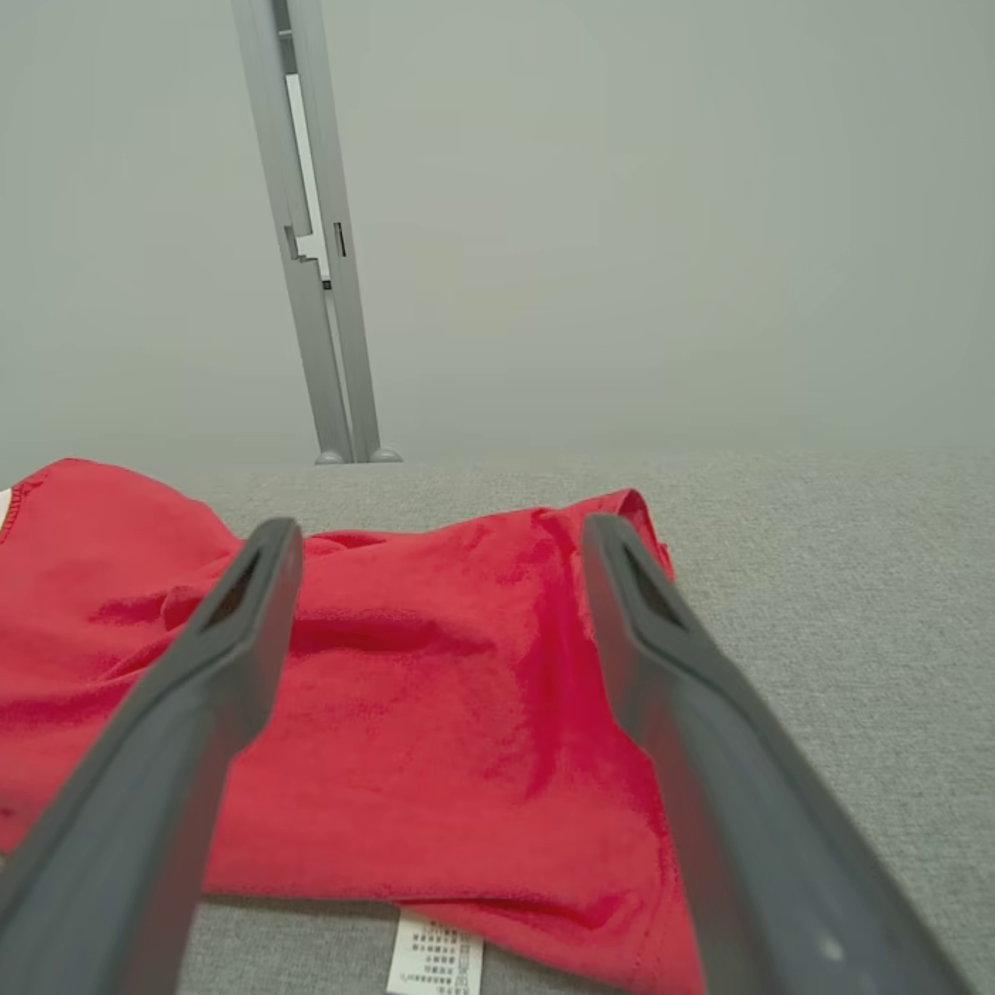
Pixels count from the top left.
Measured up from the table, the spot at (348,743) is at 2.0 cm.
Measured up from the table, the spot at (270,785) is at 2.1 cm.
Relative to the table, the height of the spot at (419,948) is 0.0 cm.
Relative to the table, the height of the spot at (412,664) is 3.0 cm.
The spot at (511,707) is 2.5 cm above the table.
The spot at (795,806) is 15.5 cm above the table.
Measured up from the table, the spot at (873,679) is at 0.0 cm.
